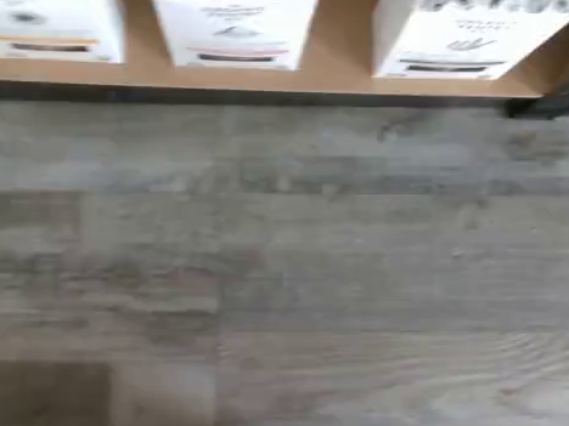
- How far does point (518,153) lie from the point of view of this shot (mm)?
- 793 millimeters
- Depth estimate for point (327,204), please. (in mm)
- 773 millimeters
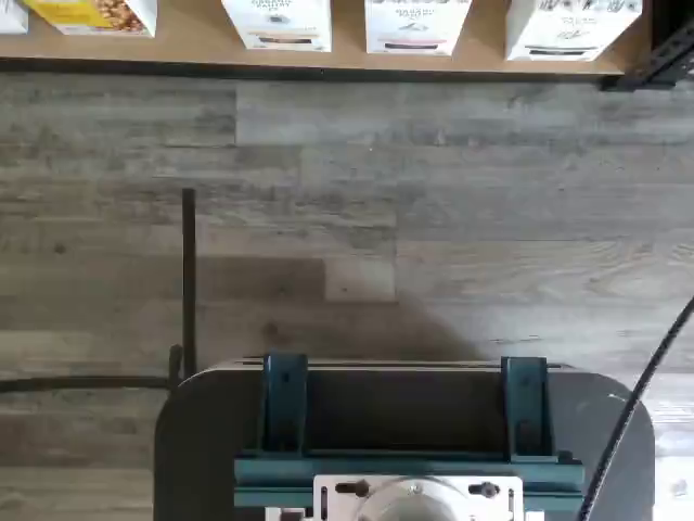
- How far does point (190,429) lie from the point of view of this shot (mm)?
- 657 millimeters
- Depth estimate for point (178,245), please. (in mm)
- 1007 millimeters
